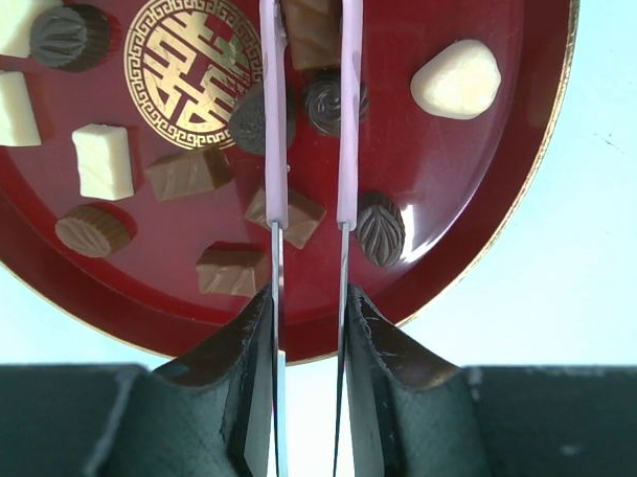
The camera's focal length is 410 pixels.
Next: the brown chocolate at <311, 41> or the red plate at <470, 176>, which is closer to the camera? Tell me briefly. Closer: the brown chocolate
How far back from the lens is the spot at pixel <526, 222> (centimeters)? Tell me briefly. 19.5cm or so.
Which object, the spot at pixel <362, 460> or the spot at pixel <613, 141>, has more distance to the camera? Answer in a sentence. It's the spot at pixel <613, 141>.
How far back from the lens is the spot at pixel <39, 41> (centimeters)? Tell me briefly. Roughly 17.7cm.
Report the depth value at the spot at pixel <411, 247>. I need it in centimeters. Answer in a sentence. The depth is 20.6cm.
